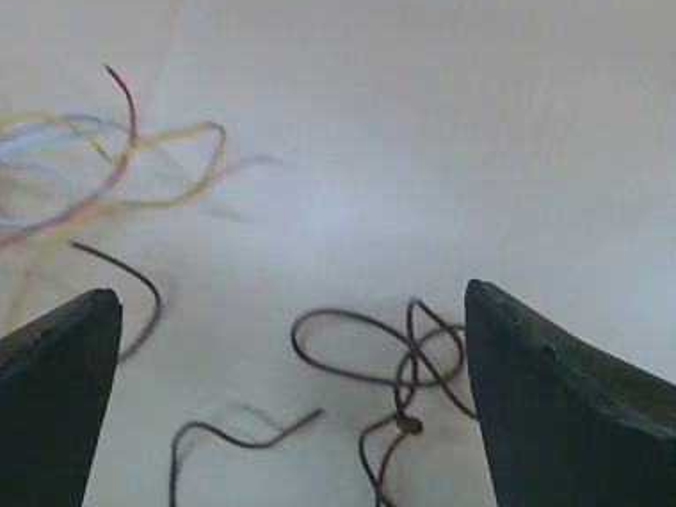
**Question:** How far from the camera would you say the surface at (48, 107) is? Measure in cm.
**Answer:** ~28.0 cm

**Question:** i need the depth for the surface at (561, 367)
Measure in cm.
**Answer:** ~9.9 cm

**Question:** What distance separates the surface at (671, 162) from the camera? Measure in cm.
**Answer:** ~22.0 cm

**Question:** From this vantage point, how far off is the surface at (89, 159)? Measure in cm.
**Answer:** ~27.1 cm

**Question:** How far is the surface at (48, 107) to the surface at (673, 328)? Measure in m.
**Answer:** ~0.242 m

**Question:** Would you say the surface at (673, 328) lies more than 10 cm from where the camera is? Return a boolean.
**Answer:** True

